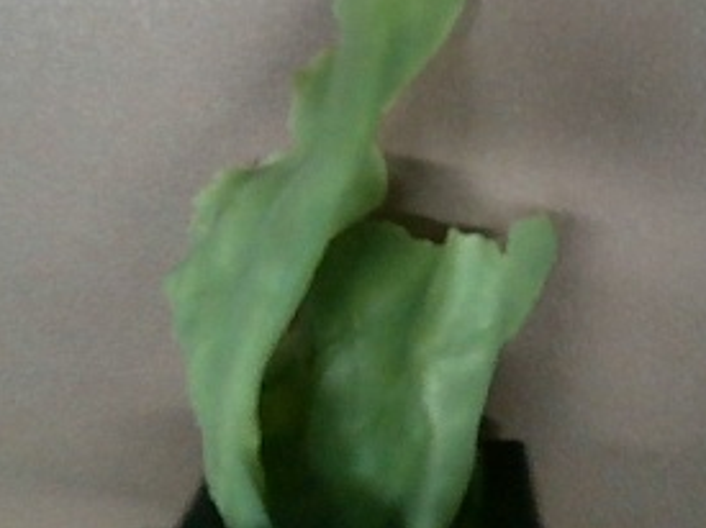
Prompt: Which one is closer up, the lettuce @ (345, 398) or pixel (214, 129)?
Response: The lettuce @ (345, 398)

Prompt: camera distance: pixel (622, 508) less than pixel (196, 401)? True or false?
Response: False

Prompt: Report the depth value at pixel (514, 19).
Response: 0.141 meters

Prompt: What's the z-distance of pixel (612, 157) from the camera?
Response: 0.145 meters

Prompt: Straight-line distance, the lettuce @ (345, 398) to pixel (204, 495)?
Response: 0.028 meters

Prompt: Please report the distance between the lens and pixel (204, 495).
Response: 0.146 meters

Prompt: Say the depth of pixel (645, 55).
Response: 0.140 meters

